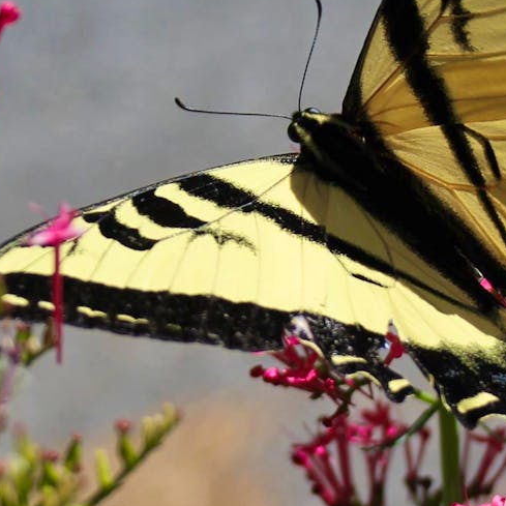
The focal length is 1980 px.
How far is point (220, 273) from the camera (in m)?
0.22
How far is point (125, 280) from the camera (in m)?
0.21
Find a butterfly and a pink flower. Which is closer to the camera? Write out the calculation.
Butterfly: at (415, 169), depth ≈ 24.6 cm
Pink flower: at (55, 240), depth ≈ 18.2 cm
Comparison: 18.2 < 24.6
Answer: pink flower
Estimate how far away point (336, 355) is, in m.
0.21
